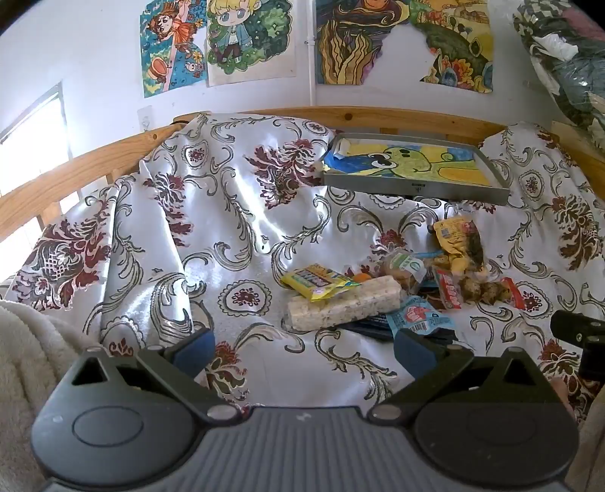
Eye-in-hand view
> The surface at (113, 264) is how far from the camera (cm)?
26.7 centimetres.
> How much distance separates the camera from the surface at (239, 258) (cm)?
39.3 centimetres.
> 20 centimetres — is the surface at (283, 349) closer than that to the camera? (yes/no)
No.
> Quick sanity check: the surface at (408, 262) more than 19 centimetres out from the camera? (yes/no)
Yes.
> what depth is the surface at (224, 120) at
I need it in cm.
53.5 centimetres.
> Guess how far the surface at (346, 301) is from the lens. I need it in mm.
297 millimetres.
